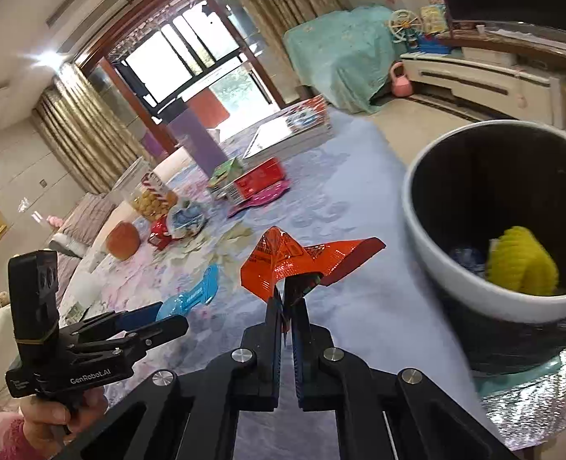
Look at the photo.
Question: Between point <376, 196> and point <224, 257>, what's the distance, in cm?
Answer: Looks like 17.5cm.

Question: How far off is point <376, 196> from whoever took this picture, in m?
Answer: 0.215m from the camera.

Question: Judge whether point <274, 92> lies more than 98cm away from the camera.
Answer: yes

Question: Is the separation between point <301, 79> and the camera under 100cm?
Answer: no

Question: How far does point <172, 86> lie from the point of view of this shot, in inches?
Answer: The depth is 125.8in.

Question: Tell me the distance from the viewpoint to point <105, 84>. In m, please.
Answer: It's 1.988m away.

